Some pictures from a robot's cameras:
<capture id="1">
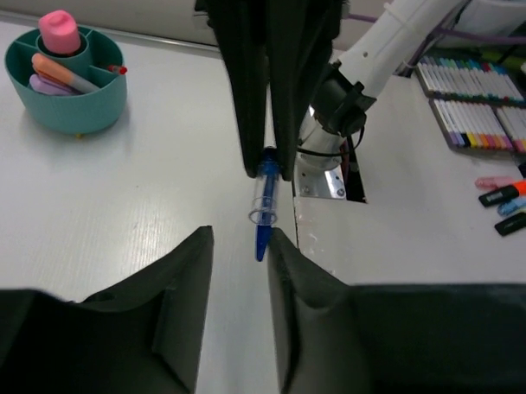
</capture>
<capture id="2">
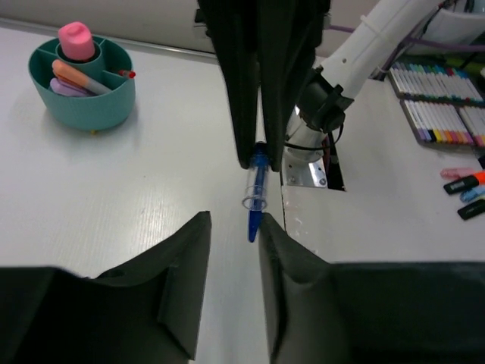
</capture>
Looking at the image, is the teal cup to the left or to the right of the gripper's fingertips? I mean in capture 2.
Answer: left
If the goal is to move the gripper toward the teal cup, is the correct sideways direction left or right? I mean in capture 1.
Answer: left
